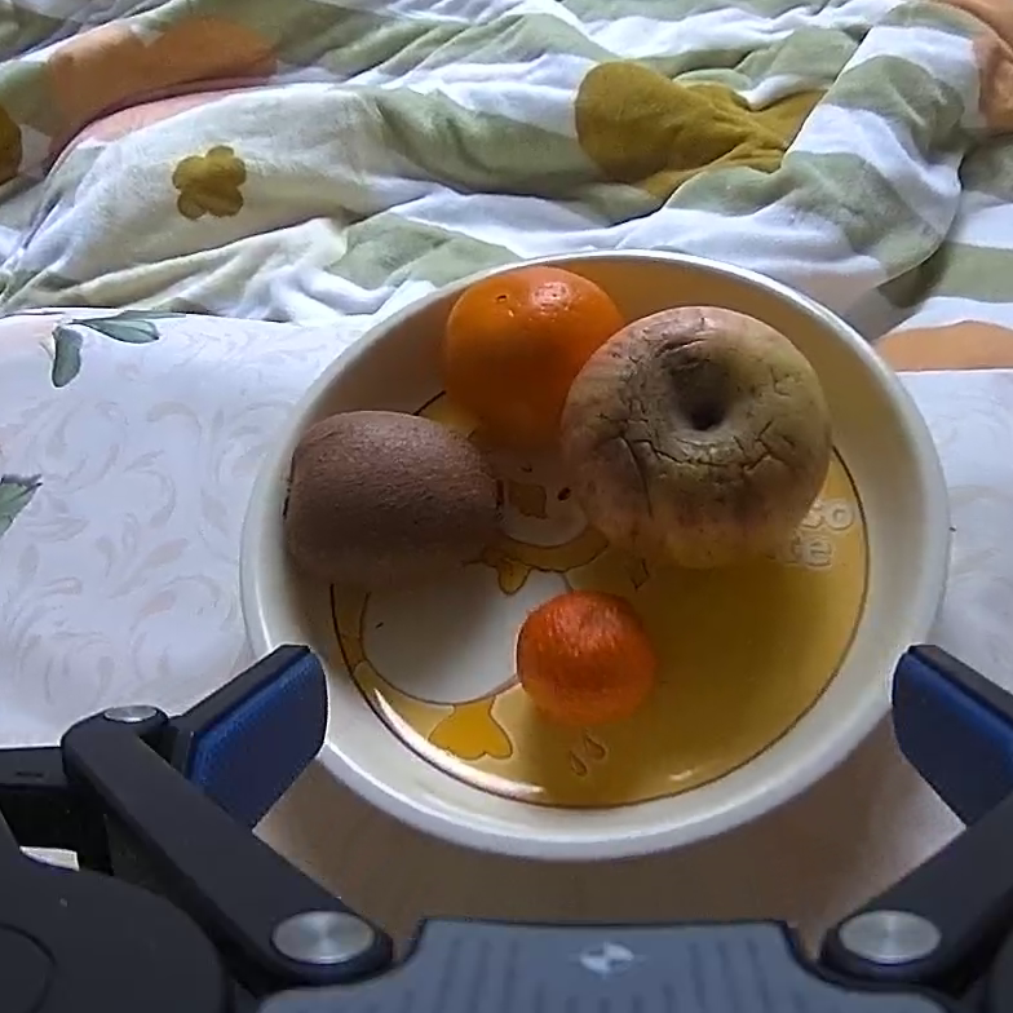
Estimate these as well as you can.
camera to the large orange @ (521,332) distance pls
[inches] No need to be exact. 11 in.
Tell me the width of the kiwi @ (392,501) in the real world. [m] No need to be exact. Probably around 0.06 m.
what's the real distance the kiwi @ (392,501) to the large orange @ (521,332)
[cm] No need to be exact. About 6 cm, straight-line.
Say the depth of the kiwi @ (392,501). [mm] Looks like 259 mm.
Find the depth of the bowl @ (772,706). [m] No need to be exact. The bowl @ (772,706) sits about 0.25 m away.
